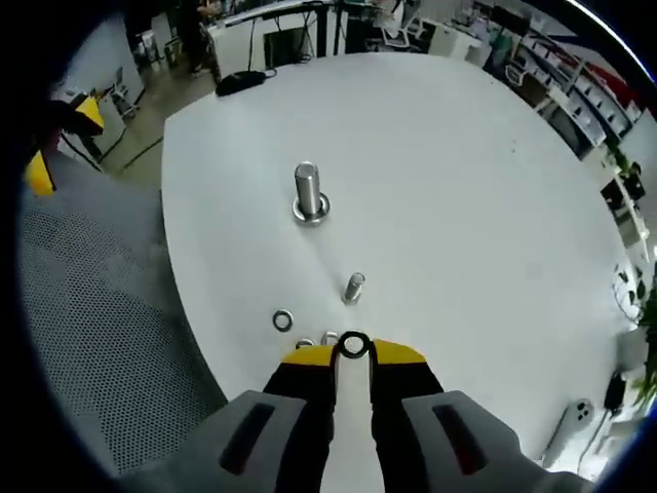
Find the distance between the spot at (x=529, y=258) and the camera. 22.5 centimetres
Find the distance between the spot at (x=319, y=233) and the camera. 21.4 centimetres
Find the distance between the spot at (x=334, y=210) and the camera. 22.6 centimetres
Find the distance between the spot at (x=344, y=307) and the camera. 18.9 centimetres
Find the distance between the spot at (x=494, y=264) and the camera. 21.6 centimetres
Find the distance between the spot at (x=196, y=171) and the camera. 23.9 centimetres
